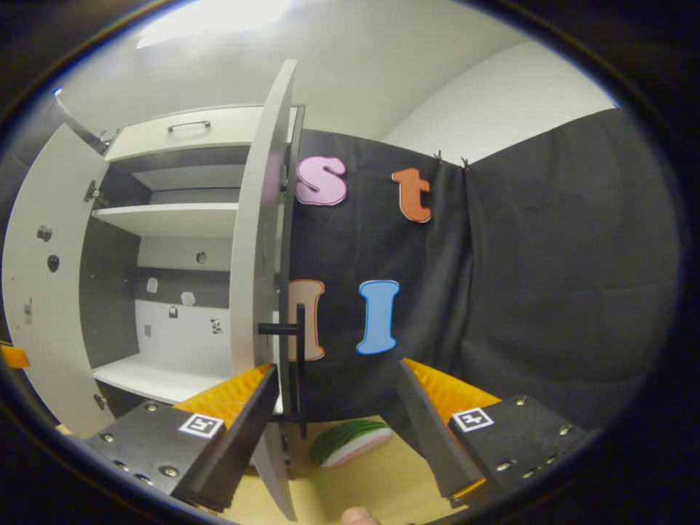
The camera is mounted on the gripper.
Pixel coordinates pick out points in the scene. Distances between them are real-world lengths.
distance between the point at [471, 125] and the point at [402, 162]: 73.0 centimeters
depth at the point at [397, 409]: 79.1 centimeters
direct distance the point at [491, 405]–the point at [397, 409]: 96.2 centimeters
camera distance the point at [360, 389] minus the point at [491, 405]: 69.9 centimeters
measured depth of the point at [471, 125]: 112.2 centimeters
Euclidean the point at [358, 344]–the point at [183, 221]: 70.8 centimeters
